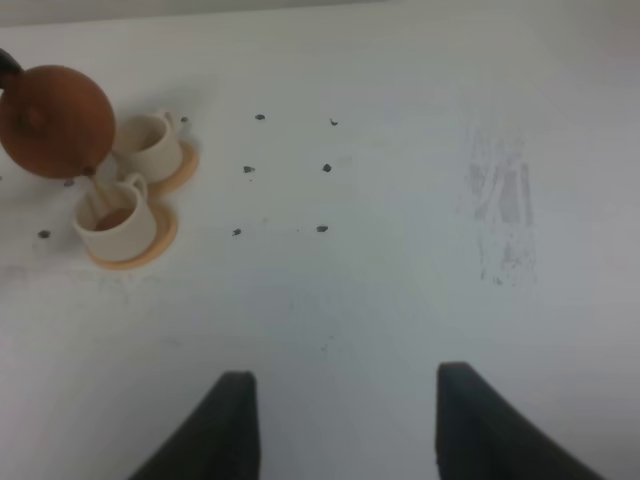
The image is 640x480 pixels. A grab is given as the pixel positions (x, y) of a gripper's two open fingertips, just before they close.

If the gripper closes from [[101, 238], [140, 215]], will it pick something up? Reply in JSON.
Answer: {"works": false, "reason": "too_narrow"}

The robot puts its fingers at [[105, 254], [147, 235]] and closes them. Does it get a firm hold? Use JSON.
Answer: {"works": false, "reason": "too_narrow"}

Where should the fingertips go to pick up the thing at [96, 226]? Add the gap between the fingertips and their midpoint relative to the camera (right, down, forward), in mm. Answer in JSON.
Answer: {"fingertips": [[74, 251], [166, 204]], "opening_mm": 80, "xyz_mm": [-159, -14, 491]}

